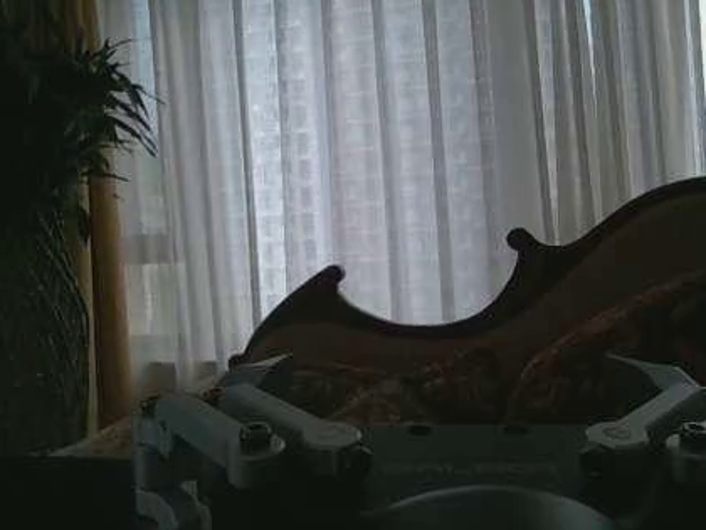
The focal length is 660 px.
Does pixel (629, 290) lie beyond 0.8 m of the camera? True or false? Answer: True.
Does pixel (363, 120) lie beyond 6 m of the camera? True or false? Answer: False.
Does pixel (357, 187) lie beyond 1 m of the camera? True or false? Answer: True.
